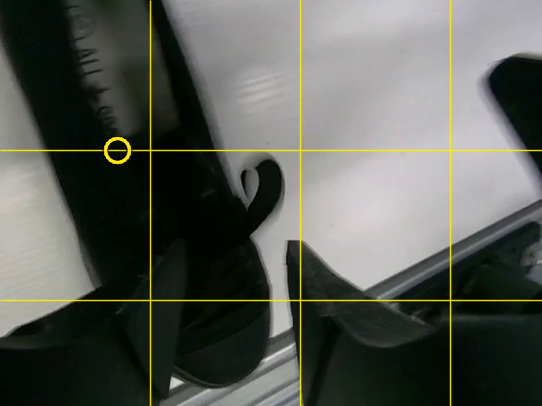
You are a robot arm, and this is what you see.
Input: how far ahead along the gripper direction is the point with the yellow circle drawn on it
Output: About 3.9 centimetres.
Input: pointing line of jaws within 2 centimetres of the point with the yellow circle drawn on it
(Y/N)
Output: N
